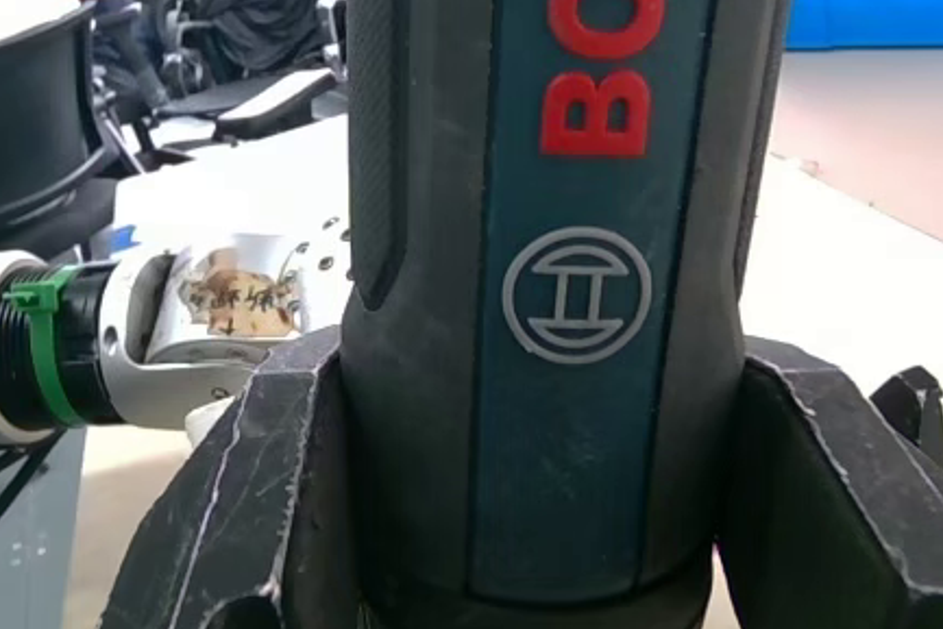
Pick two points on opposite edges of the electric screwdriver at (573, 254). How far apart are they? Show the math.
Actual size ≈ 3.1 cm
Opposite edges: (354, 251), (744, 258)
Size in pixels = √((744 − 354)² + (258 − 251)²) = 390 px
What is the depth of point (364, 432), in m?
0.075
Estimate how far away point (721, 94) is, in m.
0.062
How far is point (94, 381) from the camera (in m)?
0.272
